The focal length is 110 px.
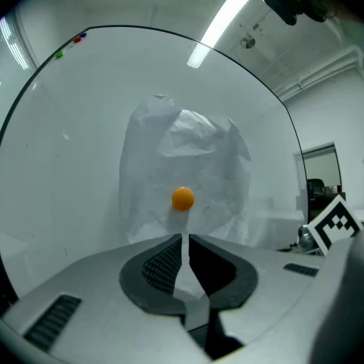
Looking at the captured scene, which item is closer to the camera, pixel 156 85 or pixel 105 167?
pixel 105 167

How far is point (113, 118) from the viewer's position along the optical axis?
119 millimetres

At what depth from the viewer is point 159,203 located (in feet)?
0.418

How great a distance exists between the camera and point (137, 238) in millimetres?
113

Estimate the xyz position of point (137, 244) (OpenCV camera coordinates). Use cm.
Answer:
(-3.6, 5.0, 7.5)

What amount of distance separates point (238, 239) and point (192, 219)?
0.329 ft

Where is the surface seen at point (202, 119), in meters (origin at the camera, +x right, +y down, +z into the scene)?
(0.033, -0.104, 0.159)

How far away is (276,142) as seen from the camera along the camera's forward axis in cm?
28.0

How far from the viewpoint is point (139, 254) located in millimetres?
62

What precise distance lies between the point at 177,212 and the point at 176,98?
0.605 ft

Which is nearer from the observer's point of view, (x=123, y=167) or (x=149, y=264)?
(x=149, y=264)

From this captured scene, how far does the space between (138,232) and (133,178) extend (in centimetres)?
6.3

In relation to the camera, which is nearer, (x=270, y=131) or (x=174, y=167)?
(x=174, y=167)

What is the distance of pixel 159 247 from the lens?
0.076 meters

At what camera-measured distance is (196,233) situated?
139 mm

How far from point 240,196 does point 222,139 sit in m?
0.104

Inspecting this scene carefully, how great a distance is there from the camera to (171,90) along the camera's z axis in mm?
156
